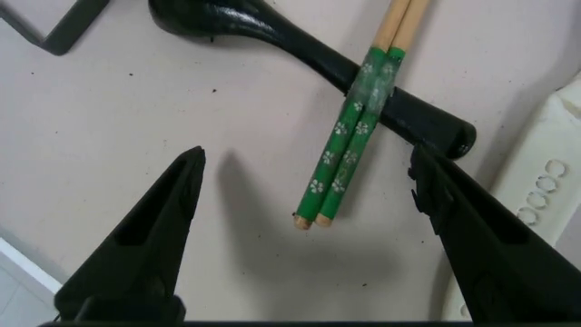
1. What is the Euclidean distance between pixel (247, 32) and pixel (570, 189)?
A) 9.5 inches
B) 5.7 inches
B) 5.7 inches
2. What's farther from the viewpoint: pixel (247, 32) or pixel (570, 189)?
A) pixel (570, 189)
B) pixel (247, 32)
B) pixel (247, 32)
